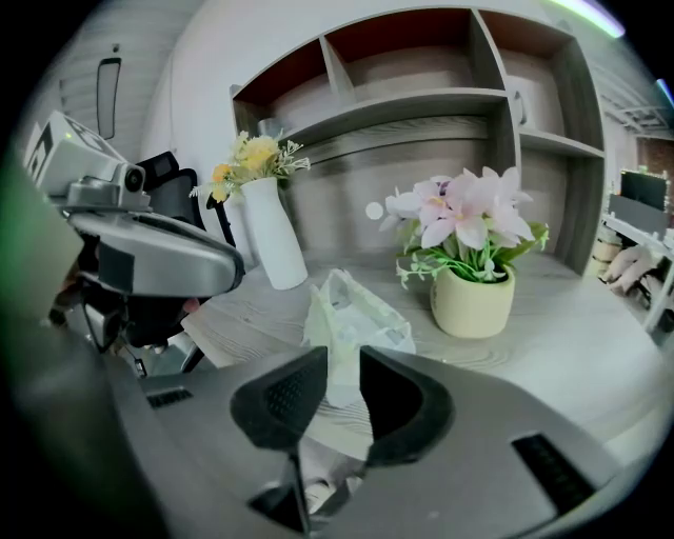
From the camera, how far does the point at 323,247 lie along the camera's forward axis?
548 millimetres

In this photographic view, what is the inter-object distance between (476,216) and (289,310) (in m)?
0.295

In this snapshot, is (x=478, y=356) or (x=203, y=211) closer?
(x=478, y=356)

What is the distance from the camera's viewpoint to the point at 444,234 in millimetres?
110

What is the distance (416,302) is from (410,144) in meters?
0.351

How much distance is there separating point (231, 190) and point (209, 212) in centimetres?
80.3

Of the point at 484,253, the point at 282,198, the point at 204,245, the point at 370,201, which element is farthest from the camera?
the point at 282,198

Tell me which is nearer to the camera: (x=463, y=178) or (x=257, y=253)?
(x=463, y=178)

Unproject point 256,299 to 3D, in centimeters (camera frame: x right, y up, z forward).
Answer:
(-19.1, -7.1, 33.0)

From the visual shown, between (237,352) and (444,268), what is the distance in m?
0.312

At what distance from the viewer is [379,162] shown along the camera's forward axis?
0.351 meters

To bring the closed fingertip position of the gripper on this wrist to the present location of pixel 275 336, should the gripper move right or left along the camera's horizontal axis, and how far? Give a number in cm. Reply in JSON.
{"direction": "left", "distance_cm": 9.7}

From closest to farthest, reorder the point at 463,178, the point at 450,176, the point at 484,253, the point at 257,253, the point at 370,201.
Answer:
the point at 463,178 < the point at 484,253 < the point at 450,176 < the point at 370,201 < the point at 257,253

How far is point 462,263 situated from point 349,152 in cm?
38.2

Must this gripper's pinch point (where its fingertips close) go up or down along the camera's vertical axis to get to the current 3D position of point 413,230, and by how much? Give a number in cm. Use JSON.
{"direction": "up", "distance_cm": 9.5}

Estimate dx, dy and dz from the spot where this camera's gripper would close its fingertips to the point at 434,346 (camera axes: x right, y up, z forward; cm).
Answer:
(11.8, -4.2, 5.8)

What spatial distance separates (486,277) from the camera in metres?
0.129

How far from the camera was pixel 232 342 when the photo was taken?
225 mm

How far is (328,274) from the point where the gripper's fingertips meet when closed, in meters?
0.271

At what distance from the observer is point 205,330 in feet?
0.853

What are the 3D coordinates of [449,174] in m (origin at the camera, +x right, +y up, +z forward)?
(0.249, 0.218, 0.298)

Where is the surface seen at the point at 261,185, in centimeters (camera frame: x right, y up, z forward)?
(-14.8, 15.2, 25.9)

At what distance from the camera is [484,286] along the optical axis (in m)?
0.126

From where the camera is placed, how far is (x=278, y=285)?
34.6 centimetres

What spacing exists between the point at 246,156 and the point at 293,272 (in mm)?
248

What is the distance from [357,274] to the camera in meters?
0.350

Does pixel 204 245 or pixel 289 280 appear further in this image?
pixel 289 280
